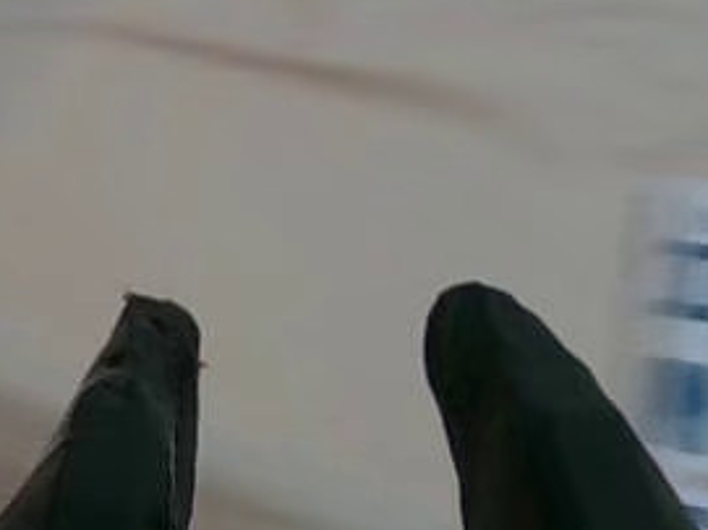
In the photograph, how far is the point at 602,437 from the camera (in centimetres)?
7.9

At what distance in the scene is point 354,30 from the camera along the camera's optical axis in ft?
1.18

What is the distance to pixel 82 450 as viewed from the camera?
74 millimetres

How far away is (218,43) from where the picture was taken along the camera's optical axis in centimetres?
35.3

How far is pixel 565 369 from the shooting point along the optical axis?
8.7 cm

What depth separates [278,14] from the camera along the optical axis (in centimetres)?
36.2

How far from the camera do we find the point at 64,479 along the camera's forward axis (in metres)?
0.07

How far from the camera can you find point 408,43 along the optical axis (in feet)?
1.17

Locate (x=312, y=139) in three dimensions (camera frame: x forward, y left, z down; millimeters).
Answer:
(333, 12, -39)

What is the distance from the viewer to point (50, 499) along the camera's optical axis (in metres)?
0.07

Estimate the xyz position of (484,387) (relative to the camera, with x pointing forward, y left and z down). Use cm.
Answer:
(9.0, -1.1, 1.0)

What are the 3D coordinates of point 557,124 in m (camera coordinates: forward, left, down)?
(0.339, -0.063, -0.044)
